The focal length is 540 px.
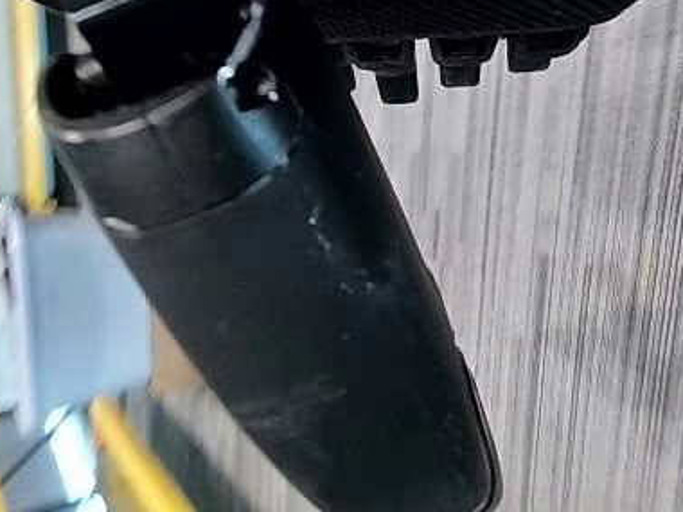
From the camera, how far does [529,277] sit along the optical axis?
27.90 inches

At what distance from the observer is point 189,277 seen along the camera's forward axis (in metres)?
0.071

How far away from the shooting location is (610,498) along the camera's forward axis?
649 millimetres

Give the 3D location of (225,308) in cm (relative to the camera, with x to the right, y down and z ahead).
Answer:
(-1.5, 0.7, 7.3)

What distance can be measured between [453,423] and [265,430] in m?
0.031

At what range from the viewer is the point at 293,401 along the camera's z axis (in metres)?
0.081

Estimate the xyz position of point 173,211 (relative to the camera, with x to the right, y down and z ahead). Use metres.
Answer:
(-0.020, -0.006, 0.066)

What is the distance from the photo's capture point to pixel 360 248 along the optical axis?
0.072 metres

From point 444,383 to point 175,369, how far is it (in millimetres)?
1651

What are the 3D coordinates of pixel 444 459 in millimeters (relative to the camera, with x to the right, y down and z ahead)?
(18, 35, 94)

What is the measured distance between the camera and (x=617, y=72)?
58.4 centimetres

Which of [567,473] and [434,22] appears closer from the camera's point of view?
[434,22]

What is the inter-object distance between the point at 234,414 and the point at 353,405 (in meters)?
0.018

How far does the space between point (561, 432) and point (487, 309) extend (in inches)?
7.38

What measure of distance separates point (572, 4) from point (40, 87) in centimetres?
7.1

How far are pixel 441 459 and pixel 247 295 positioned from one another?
0.154ft

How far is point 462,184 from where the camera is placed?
79.0 cm

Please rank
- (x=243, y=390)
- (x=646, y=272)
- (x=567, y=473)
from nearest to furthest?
(x=243, y=390) < (x=646, y=272) < (x=567, y=473)

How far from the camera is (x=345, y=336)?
76mm

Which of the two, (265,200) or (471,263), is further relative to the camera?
(471,263)

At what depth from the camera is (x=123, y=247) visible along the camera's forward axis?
0.233ft

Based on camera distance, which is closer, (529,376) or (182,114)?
(182,114)

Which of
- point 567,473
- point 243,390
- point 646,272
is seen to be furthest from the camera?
point 567,473
